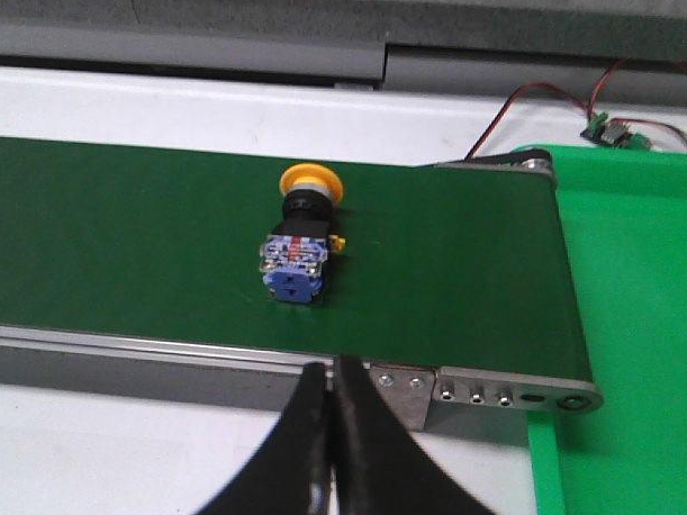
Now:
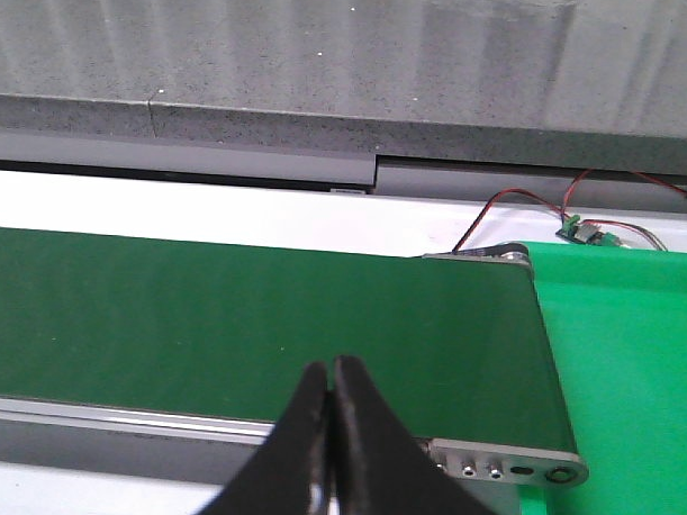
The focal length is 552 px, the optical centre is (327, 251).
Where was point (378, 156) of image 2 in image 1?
[388, 45]
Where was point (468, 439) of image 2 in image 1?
[477, 367]
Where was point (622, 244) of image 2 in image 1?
[652, 146]
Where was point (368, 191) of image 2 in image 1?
[376, 86]
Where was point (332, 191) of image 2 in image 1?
[336, 87]
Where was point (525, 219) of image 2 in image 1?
[548, 118]
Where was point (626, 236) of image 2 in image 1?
[658, 137]
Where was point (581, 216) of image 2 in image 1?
[610, 114]
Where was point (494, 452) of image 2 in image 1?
[504, 381]
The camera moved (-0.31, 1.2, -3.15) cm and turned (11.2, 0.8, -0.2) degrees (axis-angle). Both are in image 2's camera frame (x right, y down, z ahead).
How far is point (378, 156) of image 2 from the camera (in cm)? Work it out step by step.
In image 1: (388, 45)
Lens distortion: small
With the camera's turn undone = (388, 45) rotated by (-11.2, -0.8, 0.2) degrees = (378, 161)
Parallax in y = 161 − 156 = 5 px, too small to triangulate
Depth by eye ≈ 58.0 cm
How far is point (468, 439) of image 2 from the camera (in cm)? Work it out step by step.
In image 1: (477, 367)
Lens distortion: small
With the camera's turn undone = (477, 367) rotated by (-11.2, -0.8, 0.2) degrees = (477, 486)
Parallax in y = 486 − 439 = 47 px
Pixels from centre = 486 − 251 = 235 px
Depth = (focal length × move down − pixels from centre × move ahead) ÷ parallax = (552 × 1.2 − 235 × (-3.15)) ÷ 47 = (662.4 − (-740.25)) ÷ 47 = 1402.65 ÷ 47 = 29.8 cm
